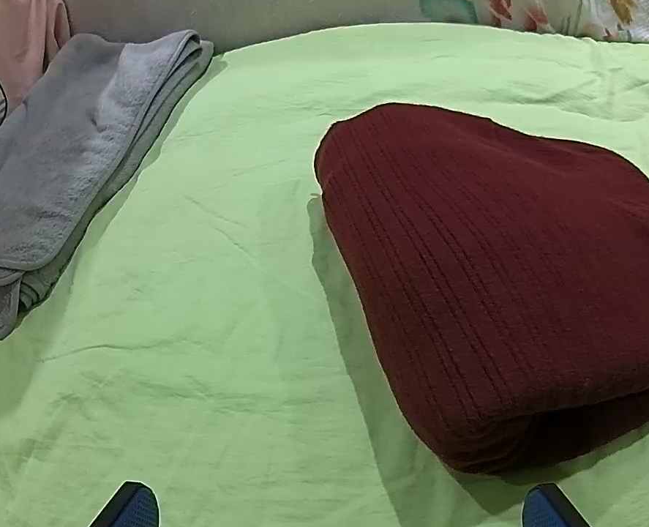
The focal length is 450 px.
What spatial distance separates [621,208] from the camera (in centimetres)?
22.8

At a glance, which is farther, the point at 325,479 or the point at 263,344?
the point at 263,344

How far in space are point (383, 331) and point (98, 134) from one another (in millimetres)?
431

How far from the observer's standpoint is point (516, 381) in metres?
0.15

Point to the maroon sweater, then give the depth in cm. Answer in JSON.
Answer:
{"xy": [525, 283], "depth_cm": 17.4}

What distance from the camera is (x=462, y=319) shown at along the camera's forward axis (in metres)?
0.17

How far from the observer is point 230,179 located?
1.352ft

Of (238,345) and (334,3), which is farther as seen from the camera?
(334,3)

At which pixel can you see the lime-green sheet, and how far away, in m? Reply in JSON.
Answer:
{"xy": [233, 320], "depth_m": 0.283}

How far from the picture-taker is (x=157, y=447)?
0.22 meters

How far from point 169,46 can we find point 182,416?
512 millimetres

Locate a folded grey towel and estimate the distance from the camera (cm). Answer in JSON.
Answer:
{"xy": [50, 173], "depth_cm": 42.0}

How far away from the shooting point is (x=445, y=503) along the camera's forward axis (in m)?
0.18

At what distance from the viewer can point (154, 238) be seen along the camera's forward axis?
0.37 m

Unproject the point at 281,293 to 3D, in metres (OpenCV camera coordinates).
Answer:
(-0.028, 0.019, 0.294)

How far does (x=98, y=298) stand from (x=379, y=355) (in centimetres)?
23.6

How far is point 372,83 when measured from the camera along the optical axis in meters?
0.49

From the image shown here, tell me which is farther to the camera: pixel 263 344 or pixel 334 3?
pixel 334 3

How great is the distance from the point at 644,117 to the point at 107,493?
62.4 centimetres

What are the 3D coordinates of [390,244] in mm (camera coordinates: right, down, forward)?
(31, -10, 215)
